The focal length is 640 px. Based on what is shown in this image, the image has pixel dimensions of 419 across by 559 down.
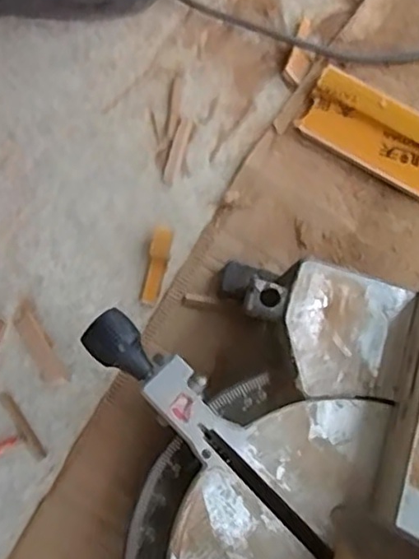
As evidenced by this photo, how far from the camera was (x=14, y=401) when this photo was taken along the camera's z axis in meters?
0.529

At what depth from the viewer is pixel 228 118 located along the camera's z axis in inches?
24.81

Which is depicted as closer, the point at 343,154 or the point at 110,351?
the point at 110,351

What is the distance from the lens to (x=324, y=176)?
616mm

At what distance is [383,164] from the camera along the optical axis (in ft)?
2.024

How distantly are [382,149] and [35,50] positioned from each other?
344mm

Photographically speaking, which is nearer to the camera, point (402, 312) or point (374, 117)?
point (402, 312)

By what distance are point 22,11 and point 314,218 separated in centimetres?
34.5

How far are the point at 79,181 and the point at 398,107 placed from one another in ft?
0.996

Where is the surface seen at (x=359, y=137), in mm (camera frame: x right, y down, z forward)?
(138, -131, 619)

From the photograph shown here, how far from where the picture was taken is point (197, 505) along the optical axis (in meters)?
0.449

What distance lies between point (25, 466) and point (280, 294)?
253mm

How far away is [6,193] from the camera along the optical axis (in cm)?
58.0

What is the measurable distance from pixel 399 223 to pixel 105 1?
1.126 feet

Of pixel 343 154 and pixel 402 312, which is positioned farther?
pixel 343 154

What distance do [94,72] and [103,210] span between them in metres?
0.142

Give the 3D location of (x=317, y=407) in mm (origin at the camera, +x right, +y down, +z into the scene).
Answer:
(80, 95, 477)

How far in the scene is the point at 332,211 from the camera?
0.606 m

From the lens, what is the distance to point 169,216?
59.1 centimetres

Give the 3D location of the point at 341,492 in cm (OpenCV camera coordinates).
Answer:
(9.5, 15.5, 46.1)

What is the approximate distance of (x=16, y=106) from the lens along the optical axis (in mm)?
613

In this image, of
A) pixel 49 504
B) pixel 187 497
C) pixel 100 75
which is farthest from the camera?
pixel 100 75

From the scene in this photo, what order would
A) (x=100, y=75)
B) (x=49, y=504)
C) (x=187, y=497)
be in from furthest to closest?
(x=100, y=75)
(x=49, y=504)
(x=187, y=497)
